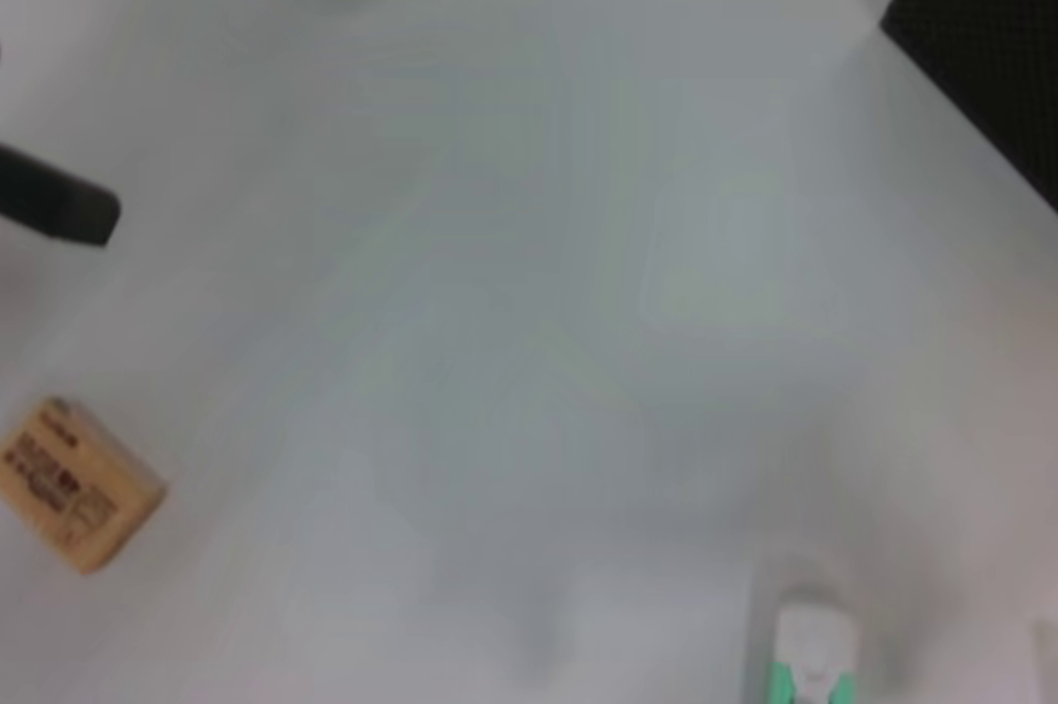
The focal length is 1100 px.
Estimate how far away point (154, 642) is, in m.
0.236
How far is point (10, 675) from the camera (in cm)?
23.8
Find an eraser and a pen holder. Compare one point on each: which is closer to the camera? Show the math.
Eraser: pixel (75, 484), depth ≈ 23.0 cm
Pen holder: pixel (1042, 28), depth ≈ 18.1 cm
Comparison: 18.1 < 23.0
Closer: pen holder
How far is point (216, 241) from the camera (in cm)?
24.5
